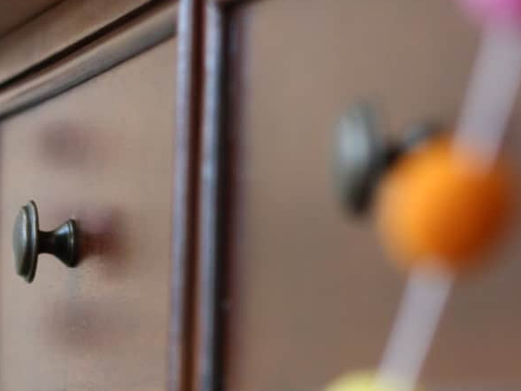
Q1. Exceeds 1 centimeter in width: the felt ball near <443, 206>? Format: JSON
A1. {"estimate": true}

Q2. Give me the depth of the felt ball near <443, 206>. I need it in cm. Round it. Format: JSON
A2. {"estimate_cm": 44}

